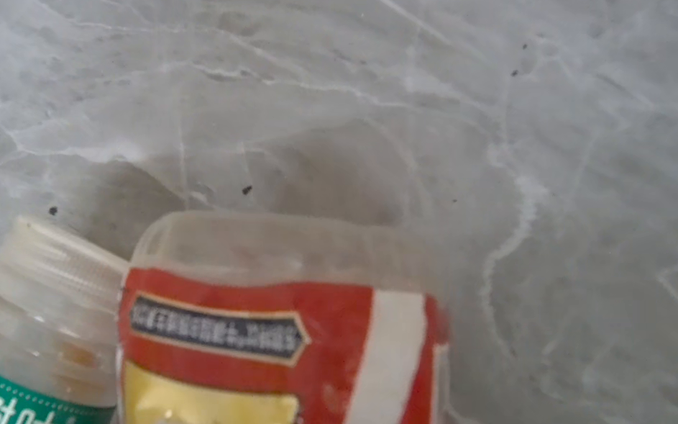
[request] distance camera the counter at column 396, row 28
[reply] 14.2 cm
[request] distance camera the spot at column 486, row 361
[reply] 12.3 cm
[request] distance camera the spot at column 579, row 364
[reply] 12.2 cm
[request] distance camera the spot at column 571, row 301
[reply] 12.5 cm
